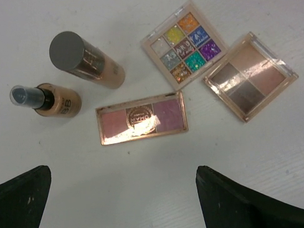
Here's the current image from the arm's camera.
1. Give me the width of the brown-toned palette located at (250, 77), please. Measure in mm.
70
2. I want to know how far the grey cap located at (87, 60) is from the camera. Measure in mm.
192
